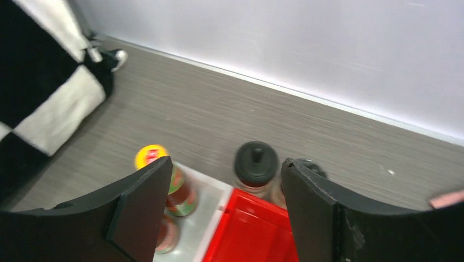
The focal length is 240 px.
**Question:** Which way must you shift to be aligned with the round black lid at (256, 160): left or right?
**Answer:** right

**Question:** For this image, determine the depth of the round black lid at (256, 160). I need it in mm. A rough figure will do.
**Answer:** It's 312mm away.

